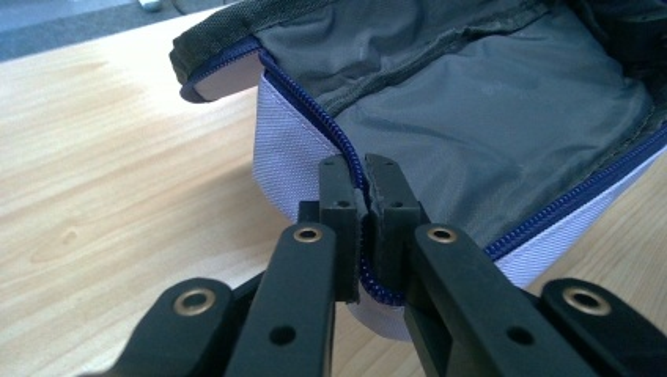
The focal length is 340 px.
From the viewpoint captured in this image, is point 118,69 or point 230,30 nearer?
point 230,30

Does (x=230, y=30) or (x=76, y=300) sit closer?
(x=230, y=30)

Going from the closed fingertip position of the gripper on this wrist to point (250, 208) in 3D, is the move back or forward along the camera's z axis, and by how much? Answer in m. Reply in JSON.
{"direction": "forward", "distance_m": 0.149}

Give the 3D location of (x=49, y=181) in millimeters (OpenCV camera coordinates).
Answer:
(-208, -5, 248)

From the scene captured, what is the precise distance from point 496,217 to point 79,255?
0.820ft

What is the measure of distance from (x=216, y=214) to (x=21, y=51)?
149.4cm

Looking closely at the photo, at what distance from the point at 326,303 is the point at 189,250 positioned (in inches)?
8.06

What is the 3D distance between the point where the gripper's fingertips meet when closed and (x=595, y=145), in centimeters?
13.8

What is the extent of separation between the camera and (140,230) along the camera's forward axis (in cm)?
23.7

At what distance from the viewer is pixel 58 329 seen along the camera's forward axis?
200mm

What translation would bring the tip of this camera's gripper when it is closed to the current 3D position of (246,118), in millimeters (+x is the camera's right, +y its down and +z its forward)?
(-82, -58, 194)

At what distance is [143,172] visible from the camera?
26.2 cm

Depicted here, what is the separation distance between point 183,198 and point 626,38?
29.7 cm

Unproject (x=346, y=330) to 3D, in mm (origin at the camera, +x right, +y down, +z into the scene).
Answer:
(8, 92, 220)

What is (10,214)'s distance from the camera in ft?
0.761

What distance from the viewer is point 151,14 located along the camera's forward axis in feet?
4.602

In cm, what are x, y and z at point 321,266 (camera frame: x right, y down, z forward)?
(-0.2, 1.5, 6.5)

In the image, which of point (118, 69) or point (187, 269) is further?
point (118, 69)

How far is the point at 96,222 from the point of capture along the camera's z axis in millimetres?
236

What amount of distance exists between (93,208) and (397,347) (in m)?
0.231

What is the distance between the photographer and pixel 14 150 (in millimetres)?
258

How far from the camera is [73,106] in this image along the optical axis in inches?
11.26

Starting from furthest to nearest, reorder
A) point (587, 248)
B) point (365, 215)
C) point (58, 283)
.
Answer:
point (587, 248)
point (58, 283)
point (365, 215)

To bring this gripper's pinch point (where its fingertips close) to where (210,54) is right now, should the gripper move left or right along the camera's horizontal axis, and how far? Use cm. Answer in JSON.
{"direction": "left", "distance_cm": 6.6}

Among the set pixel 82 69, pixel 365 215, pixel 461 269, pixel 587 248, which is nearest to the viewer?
pixel 461 269

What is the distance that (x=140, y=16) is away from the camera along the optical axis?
139.0cm

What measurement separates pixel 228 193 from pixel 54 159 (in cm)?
13.5
